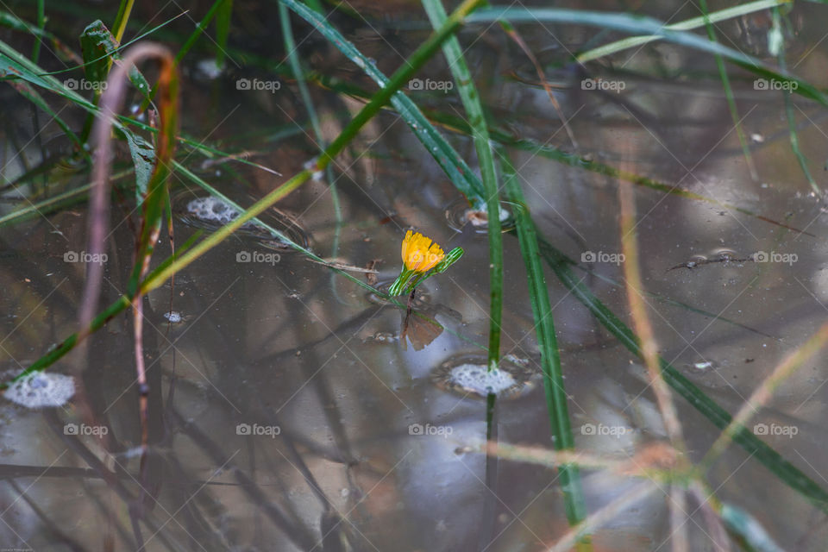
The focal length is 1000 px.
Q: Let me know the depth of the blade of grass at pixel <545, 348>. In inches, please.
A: approx. 16.8 inches
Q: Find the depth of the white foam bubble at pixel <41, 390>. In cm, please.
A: approx. 45.1 centimetres
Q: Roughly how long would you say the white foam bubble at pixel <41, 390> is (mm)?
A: approx. 32 millimetres
